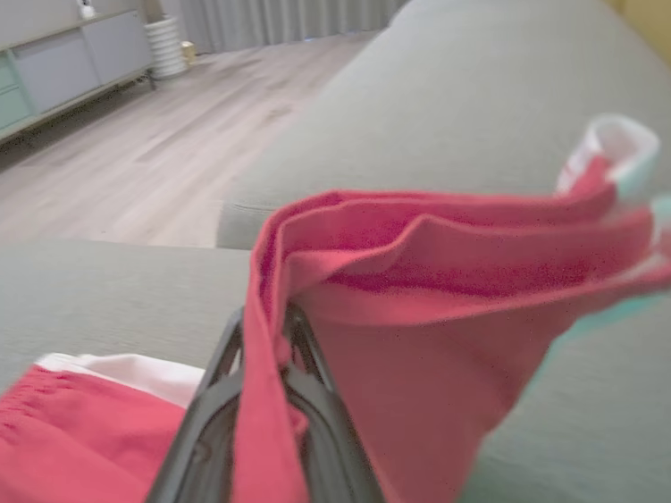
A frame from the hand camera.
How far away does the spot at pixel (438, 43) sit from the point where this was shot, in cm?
~90.6 cm.
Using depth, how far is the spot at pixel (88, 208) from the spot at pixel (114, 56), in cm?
~162.8 cm.
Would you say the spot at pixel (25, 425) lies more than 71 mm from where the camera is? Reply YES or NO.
YES.
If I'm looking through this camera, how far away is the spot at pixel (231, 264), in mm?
~356 mm.
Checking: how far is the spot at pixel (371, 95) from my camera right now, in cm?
~69.1 cm.
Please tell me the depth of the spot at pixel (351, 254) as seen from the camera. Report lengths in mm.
~104 mm.
